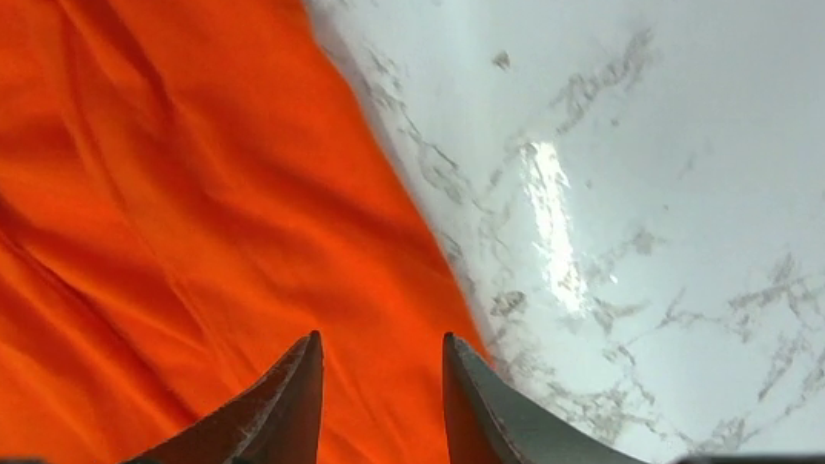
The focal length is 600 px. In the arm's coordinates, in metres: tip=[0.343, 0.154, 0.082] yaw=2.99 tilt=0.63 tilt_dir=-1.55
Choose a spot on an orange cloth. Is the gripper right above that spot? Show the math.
Orange cloth: pixel (151, 192)
Going straight down, the gripper lands at: (403, 283)
Offset right in the image ≈ -0.086 m
Offset up in the image ≈ 0.031 m
Image right, in the arm's axes = (cos(yaw), sin(yaw)) = (cos(2.99), sin(2.99)) = (-0.989, 0.151)
Image up, in the arm's axes = (-sin(yaw), cos(yaw)) = (-0.151, -0.989)
Move = offset right × image right + offset up × image up = -0.086 × (-0.989, 0.151) + 0.031 × (-0.151, -0.989) = (0.080, -0.044) m
Goal = tip + move = (0.343, 0.154) + (0.080, -0.044) = (0.423, 0.110) m
Length of the move = √(0.080² + (-0.044)²) = 0.091 m
Lined up (within 0.02 m)? 0.091 ≥ 0.02, so no
